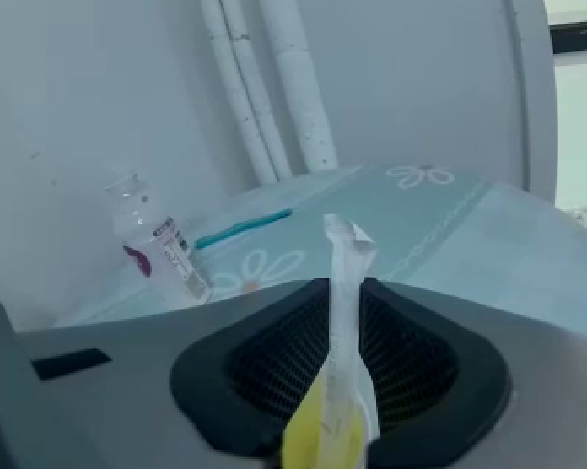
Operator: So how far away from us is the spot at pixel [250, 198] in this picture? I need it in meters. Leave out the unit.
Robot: 0.609
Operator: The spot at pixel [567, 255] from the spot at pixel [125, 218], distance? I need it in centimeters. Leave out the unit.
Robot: 46.0
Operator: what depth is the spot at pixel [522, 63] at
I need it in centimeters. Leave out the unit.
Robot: 38.7
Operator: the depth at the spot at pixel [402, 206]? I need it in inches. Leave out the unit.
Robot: 14.3
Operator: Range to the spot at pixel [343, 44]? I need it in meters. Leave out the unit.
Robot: 0.565
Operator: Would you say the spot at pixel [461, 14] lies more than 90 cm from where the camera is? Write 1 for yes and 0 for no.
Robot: 0
